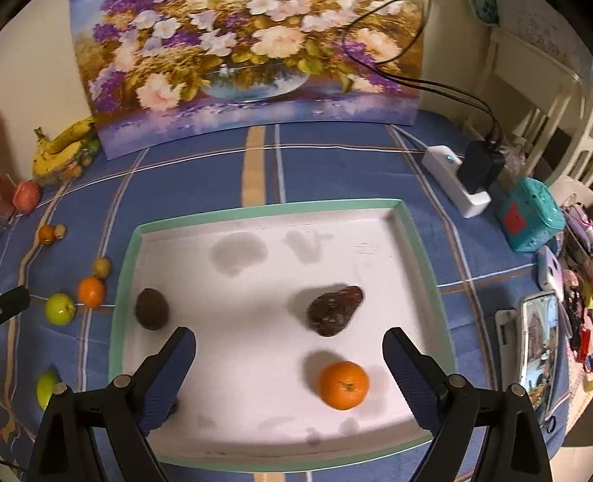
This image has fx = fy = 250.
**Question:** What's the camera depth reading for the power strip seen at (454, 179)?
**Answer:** 27.7 cm from the camera.

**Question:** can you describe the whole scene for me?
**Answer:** a table with a blue striped cloth has a big white, green-edged tray in the middle with an orange and some dark items in it, and black robot grippers poke in from below. more fruit, including bananas, is scattered on the left, and a flower painting stands at the back. on the right there's a white power strip with a black plug, a teal container and some other clutter.

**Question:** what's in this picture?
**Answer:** a white tray with a green rim sits on a table with a blue striped cloth, holding an orange and a couple of dark, fruit-like items, with two black gripper arms reaching in from the bottom.

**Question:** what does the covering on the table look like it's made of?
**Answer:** woven fabric

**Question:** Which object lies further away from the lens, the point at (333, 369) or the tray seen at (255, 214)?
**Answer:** I think the tray seen at (255, 214).

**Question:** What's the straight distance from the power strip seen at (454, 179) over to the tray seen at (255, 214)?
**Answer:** 26.4 cm or so.

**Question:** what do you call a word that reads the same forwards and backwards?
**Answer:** a palindrome

